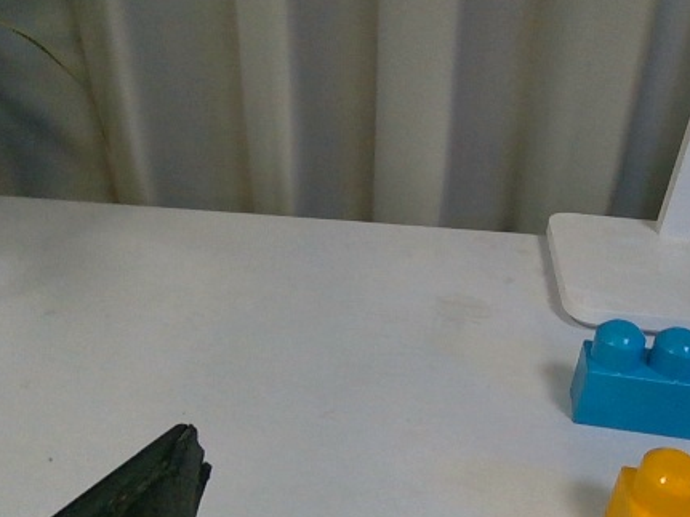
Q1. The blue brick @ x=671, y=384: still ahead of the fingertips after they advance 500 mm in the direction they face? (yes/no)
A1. no

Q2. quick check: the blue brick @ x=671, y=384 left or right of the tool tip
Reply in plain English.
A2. Aligning the TCP with the blue brick @ x=671, y=384 requires a shift to the right.

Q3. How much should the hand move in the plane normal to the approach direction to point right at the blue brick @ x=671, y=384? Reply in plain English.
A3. The in-plane displacement from the gripper axis to the blue brick @ x=671, y=384 amounts to 136 mm right and 128 mm down.

